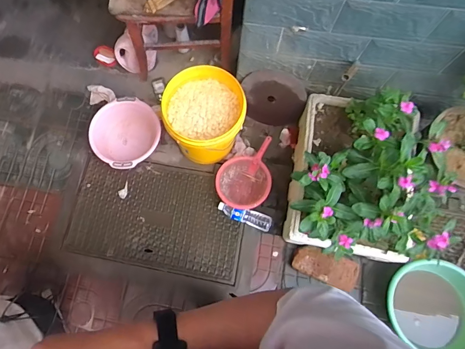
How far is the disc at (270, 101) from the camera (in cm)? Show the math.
Edges: (245, 95), (307, 95)
True size: about 25.4 cm
Apparent size = 307 - 245 = 62 px
Focal length: about 330 px
Distance = focal length * true size / apparent size = 330 * 25.4 / 62 = 135.2 cm
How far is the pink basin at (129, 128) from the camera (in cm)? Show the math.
Edges: (88, 133), (161, 133)
True size: about 33.0 cm
Apparent size = 161 - 88 = 73 px
Distance = focal length * true size / apparent size = 330 * 33.0 / 73 = 149.2 cm
